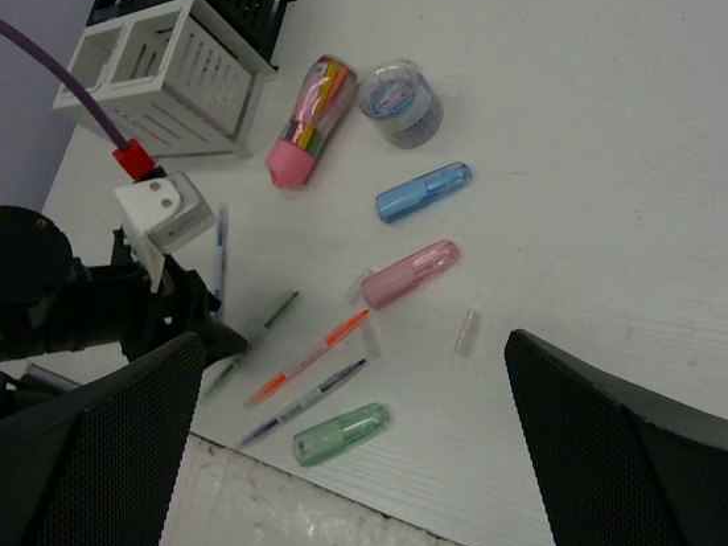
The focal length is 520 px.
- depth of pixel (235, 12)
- Maybe 0.536m.
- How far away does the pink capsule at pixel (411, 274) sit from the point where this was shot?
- Estimated at 0.413m.
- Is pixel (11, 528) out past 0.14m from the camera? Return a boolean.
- False
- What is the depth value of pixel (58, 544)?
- 0.077m from the camera.
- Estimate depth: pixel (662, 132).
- It's roughly 0.363m from the lens.
